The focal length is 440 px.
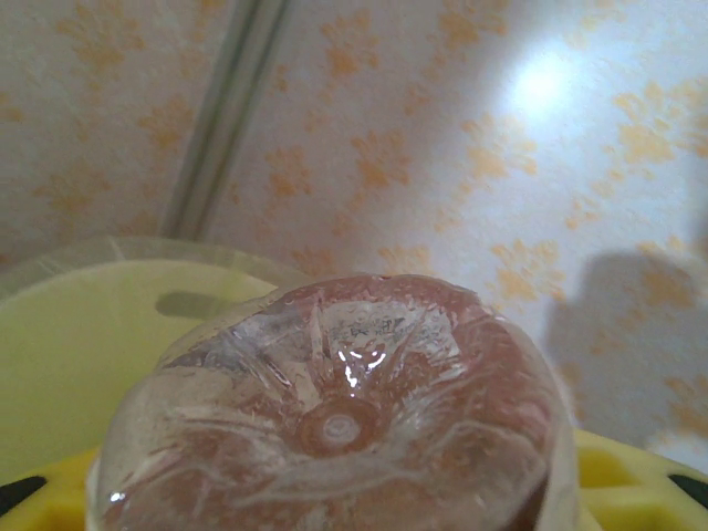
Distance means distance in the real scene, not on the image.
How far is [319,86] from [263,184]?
0.349 ft

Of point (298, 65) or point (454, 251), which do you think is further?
point (298, 65)

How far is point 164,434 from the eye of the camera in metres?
0.071

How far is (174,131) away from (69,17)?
4.89 inches

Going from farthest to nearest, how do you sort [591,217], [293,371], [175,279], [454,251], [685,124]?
[454,251], [175,279], [591,217], [685,124], [293,371]

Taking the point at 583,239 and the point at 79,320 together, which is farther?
the point at 583,239

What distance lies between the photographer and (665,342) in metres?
0.282

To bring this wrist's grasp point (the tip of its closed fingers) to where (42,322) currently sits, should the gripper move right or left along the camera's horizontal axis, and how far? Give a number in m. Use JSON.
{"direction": "left", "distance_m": 0.176}

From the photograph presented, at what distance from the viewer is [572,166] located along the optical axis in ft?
0.938

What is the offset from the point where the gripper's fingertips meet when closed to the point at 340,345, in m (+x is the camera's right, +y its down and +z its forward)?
(-0.003, -0.019, -0.009)

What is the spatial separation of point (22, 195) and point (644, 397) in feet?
1.523

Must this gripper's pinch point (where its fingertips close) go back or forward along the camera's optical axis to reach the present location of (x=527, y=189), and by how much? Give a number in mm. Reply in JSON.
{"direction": "forward", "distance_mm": 210}

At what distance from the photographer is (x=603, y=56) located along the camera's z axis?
264 mm

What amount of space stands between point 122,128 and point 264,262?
0.567 feet

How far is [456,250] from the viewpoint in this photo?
339 mm

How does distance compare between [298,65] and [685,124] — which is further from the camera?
[298,65]

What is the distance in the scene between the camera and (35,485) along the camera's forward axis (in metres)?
0.065

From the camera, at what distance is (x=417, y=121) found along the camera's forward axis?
13.00 inches

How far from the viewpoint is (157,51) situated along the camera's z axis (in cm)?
32.0

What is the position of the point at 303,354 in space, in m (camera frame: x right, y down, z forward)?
(-0.009, 0.017, 0.085)

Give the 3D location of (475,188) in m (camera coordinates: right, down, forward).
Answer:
(0.093, -0.058, 0.321)

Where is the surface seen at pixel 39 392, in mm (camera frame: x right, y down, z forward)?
(-187, 76, 260)

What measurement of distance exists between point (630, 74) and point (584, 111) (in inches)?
1.16

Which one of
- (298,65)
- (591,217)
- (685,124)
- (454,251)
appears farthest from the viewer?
(298,65)

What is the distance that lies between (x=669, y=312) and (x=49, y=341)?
15.14 inches

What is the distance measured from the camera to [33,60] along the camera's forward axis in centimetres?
26.3

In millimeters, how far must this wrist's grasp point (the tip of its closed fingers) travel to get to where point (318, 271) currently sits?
321
